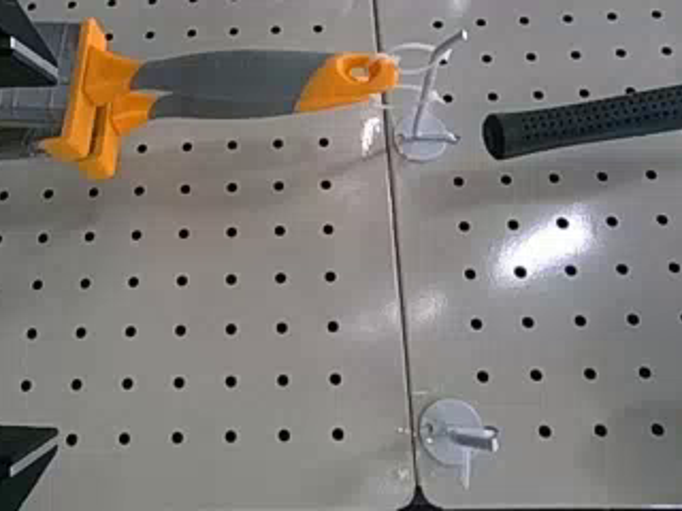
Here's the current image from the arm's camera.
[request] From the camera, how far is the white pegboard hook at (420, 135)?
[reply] roughly 28.8cm
